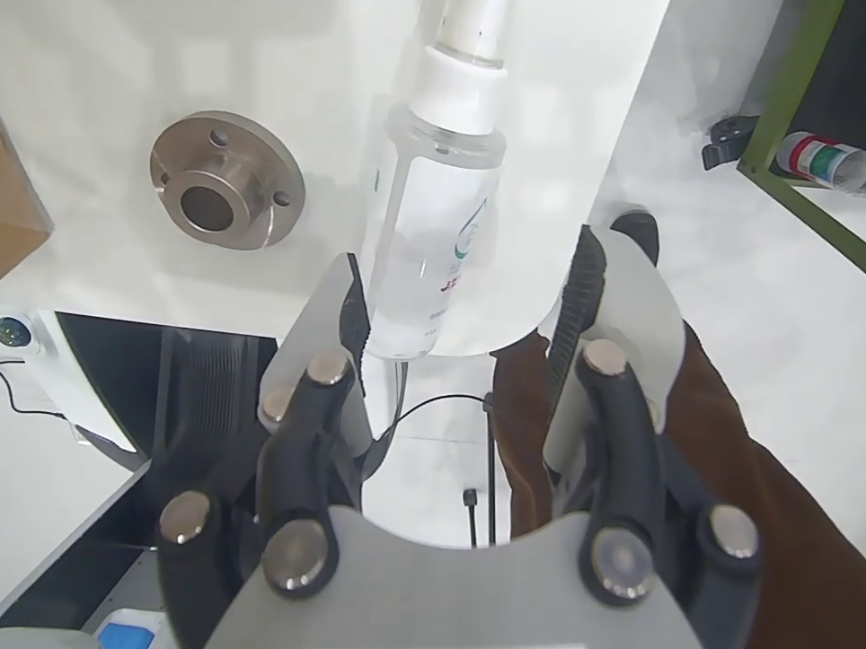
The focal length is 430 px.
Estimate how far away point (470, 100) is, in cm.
11.9
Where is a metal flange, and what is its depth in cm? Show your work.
Position in the image: (225, 181)
Opposite edges: (194, 114), (261, 248)
Size in pixels = √((261 - 194)² + (248 - 114)²) = 150 px
True size ≈ 5.4 cm
Distance from the camera = focal length · true size / size in pixels = 430 · 5.4 / 150 = 15.5 cm
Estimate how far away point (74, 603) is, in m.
0.508
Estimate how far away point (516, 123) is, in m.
0.156
